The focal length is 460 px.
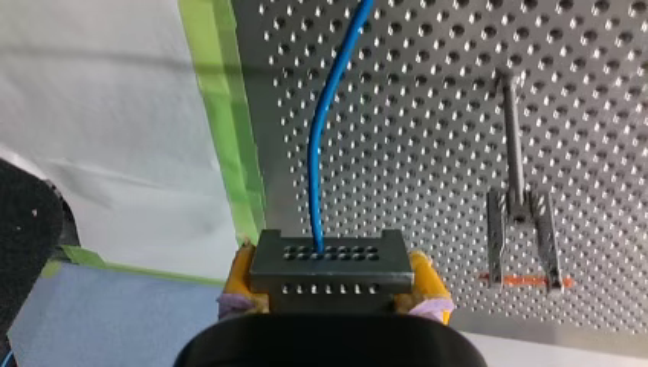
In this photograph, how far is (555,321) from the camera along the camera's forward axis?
21.38 inches

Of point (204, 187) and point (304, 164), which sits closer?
point (304, 164)

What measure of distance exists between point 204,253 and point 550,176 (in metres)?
0.42

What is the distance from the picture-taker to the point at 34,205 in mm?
575

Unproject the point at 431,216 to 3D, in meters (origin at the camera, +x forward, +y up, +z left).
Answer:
(0.448, -0.019, -0.103)

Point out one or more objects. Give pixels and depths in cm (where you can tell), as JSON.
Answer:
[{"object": "blue-grey mat", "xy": [115, 317], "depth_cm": 81.6}, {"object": "white sheet", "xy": [98, 130], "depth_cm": 46.9}, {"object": "connector", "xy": [329, 256]}, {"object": "clip post", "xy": [524, 222]}]

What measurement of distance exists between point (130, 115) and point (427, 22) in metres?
0.29

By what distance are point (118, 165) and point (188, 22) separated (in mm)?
230

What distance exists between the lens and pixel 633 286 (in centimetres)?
46.3

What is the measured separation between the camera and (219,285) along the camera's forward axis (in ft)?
2.23

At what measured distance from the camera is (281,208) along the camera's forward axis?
487mm

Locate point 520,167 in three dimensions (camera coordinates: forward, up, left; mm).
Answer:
(265, 17, -112)

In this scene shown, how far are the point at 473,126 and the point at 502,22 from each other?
8.8 centimetres

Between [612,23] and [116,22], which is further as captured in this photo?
[116,22]

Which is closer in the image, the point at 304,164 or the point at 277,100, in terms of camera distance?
the point at 277,100

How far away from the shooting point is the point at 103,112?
0.45 meters

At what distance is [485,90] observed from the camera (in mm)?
328

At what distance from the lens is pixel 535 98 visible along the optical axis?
32.5cm
